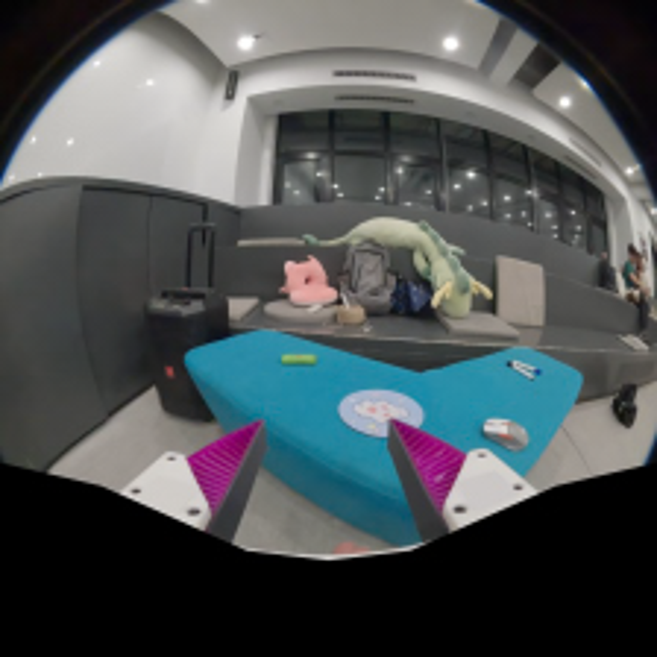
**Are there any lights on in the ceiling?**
Yes, several are on.

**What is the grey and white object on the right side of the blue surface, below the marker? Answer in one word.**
Mouse

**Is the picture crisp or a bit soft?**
A bit soft and blurry.

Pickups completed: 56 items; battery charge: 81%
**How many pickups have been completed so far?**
56 items

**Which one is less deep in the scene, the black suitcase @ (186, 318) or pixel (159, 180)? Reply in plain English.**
Weighing the black suitcase @ (186, 318) against pixel (159, 180) for camera distance, the nearer is the black suitcase @ (186, 318).

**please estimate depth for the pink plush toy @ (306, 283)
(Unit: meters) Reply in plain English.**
The depth of the pink plush toy @ (306, 283) is 1.62 meters.

